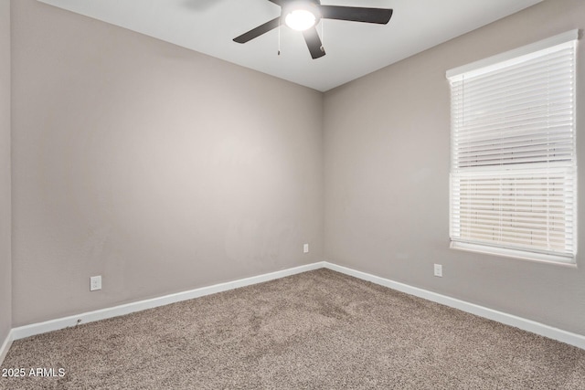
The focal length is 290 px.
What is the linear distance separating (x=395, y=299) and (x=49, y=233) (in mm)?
3038

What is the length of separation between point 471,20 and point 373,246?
7.73ft

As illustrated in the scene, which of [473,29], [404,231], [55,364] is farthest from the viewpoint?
[404,231]

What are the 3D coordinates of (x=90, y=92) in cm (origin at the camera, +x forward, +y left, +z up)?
(234, 165, 84)

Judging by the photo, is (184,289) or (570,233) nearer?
(570,233)

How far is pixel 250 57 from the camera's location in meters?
3.03

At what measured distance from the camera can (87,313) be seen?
232 cm

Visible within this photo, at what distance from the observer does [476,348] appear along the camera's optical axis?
1.96 m

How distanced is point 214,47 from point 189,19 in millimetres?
455

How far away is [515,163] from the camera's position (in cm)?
231

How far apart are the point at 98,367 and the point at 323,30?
2.99m

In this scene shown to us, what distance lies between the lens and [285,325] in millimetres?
2311

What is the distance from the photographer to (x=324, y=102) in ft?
13.3

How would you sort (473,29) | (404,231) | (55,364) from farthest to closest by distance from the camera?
(404,231), (473,29), (55,364)

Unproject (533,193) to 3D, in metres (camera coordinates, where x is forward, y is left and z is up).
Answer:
(2.21, -1.86, 0.01)

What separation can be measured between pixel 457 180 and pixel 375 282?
1458 millimetres

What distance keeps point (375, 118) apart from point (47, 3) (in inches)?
123

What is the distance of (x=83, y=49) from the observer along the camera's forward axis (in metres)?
2.31

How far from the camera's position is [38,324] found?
7.02 ft

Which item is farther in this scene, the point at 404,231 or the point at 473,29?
the point at 404,231

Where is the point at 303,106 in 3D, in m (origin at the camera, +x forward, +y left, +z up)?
(3.86, -0.15, 1.19)

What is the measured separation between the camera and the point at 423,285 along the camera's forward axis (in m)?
2.90
